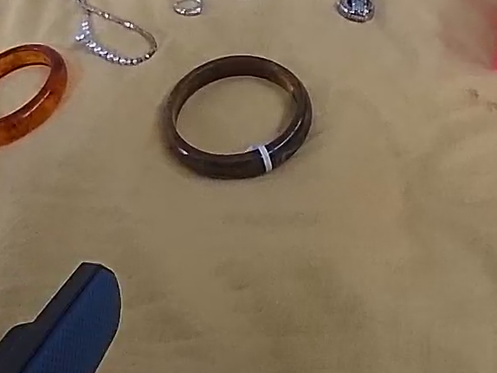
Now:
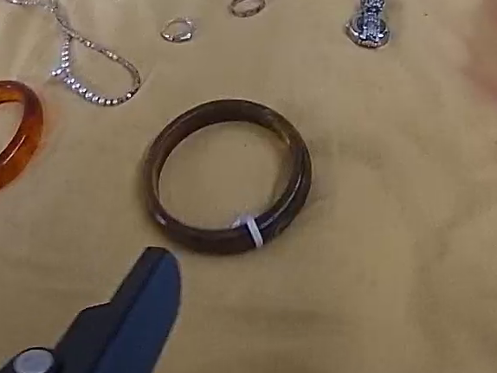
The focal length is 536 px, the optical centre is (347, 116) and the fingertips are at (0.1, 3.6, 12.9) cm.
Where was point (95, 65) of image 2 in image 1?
[114, 33]
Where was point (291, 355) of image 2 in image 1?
[299, 253]
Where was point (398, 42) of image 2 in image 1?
[382, 16]
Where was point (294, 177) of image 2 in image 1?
[297, 116]
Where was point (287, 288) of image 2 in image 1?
[293, 202]
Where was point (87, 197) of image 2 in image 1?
[113, 136]
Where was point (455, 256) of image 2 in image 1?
[435, 176]
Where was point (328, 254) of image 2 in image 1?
[328, 174]
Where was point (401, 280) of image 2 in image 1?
[392, 195]
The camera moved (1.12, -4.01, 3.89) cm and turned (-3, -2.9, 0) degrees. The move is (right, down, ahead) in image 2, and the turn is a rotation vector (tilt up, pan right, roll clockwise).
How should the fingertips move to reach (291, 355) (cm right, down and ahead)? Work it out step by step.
Match in image 1: (299, 253)
Lens distortion: too large to triangulate
Depth by eye ≈ 17.7 cm
Right of the camera ≈ -2.0 cm
Down from the camera ≈ 8.5 cm
From the fingertips = (right, down, depth) - fingertips = (-2.0, 8.5, 17.7) - (0.1, 3.6, 12.9) = (-2.1, 4.9, 4.8) cm
Between the fingers? no
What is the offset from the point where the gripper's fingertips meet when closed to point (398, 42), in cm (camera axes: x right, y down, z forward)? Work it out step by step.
Match in image 1: (382, 16)
Lens distortion: small
With the camera's turn undone = (382, 16) rotated by (3, 2.9, 0) degrees = (410, -14)
Disparity in y = -14 - 42 = -56 px
Pixels from centre = -14 - 116 = -130 px
Depth = (focal length · move down - pixels from centre · move ahead) / disparity = (536 · (-4.01) - (-130) · 3.89) / (-56) = (-2149.36 - (-505.7)) / (-56) = -1643.66 / (-56) = 29.4 cm
Right of the camera = (x - centre x) · depth / focal length = (398 - 347) · 29.4 / 536 = 2.8 cm
Down from the camera = (y - centre y) · depth / focal length = (42 - 116) · 29.4 / 536 = -4.1 cm
From the fingertips = (right, down, depth) - fingertips = (2.8, -4.1, 29.4) - (0.1, 3.6, 12.9) = (2.7, -7.7, 16.5) cm
Between the fingers? no
